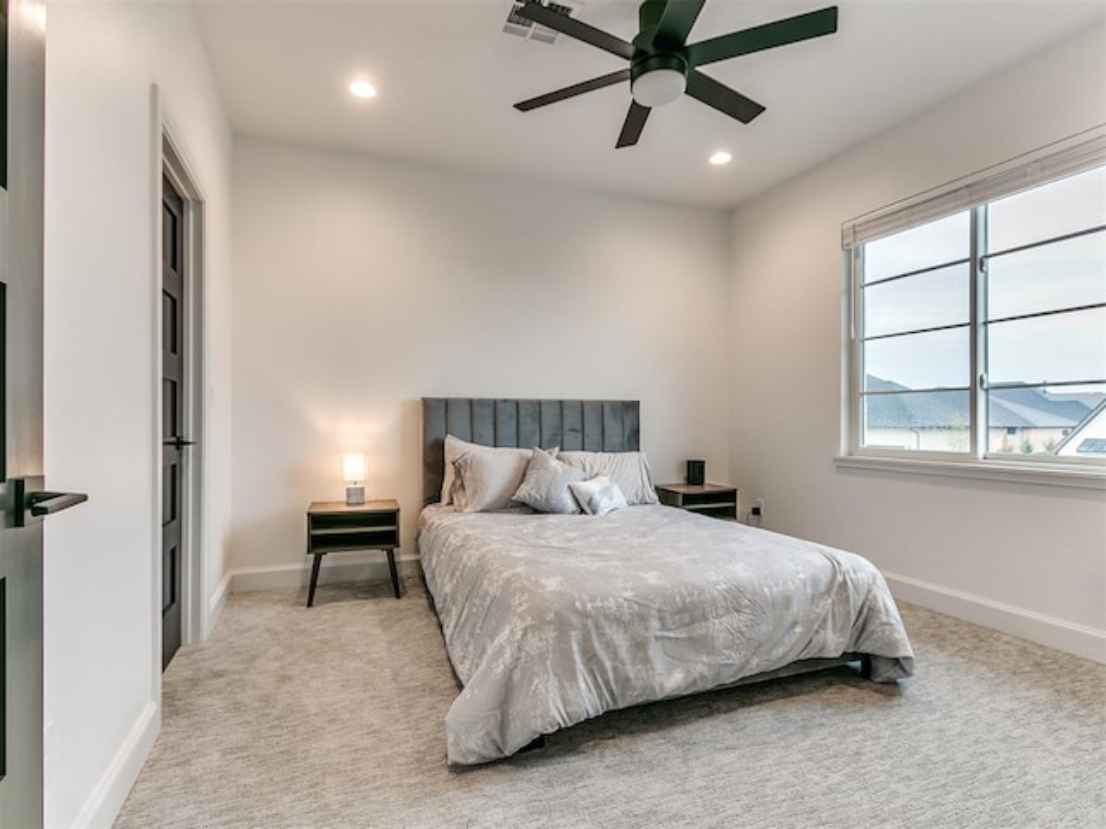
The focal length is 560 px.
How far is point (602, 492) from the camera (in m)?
3.56
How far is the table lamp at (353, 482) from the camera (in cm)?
371.5
